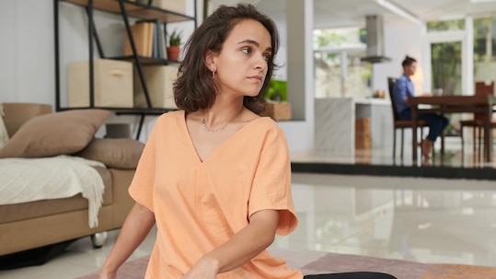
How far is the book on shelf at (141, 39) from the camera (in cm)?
480.5
